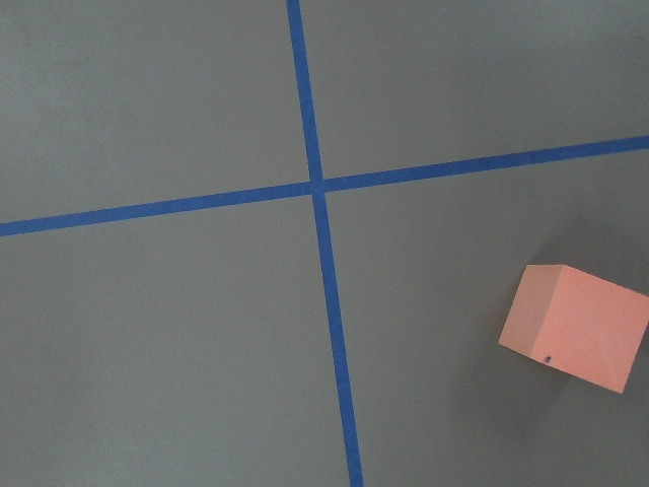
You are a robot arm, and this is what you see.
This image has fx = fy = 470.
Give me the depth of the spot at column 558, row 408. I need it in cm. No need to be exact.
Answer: 35 centimetres
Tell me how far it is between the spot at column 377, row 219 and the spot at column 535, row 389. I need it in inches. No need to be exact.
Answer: 7 inches
